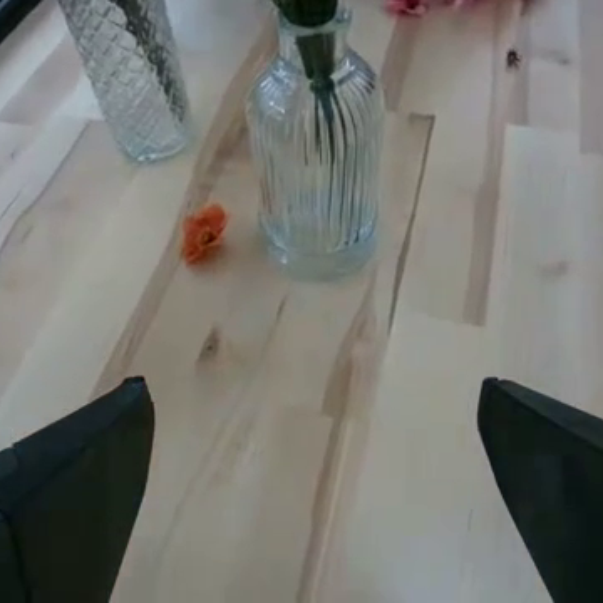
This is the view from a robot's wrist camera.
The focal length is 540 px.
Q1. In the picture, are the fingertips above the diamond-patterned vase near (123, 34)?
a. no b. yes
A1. a.

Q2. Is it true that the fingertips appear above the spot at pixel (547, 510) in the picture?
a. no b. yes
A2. b.

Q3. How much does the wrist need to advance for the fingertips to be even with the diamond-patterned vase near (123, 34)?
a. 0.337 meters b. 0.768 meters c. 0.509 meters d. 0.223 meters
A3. d.

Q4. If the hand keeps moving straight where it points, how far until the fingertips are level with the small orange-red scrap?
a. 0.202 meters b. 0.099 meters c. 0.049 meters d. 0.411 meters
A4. a.

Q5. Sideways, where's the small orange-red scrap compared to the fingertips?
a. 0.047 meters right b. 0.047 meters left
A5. b.

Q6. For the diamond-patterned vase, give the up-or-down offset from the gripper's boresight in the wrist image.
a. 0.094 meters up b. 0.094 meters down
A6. a.

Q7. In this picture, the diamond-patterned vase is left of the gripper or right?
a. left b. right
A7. a.

